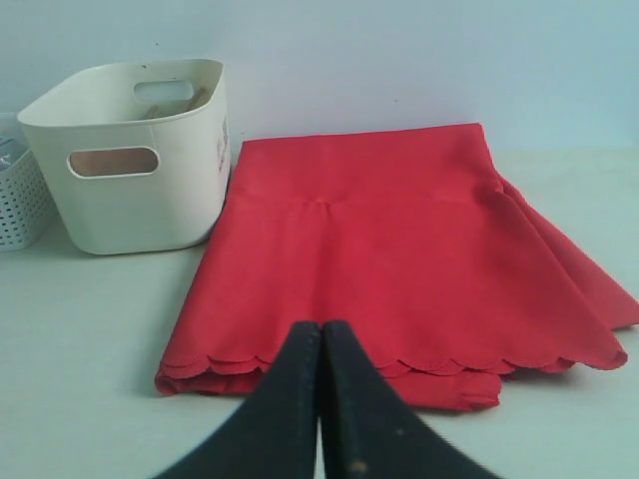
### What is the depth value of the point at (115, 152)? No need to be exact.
45 cm

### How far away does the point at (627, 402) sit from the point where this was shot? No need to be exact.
33 cm

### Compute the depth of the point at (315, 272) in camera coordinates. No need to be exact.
45 cm

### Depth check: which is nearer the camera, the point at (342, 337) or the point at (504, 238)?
The point at (342, 337)

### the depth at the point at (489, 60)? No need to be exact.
62 cm

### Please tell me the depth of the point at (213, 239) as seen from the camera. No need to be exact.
49 cm

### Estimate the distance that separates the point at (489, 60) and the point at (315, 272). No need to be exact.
38 cm

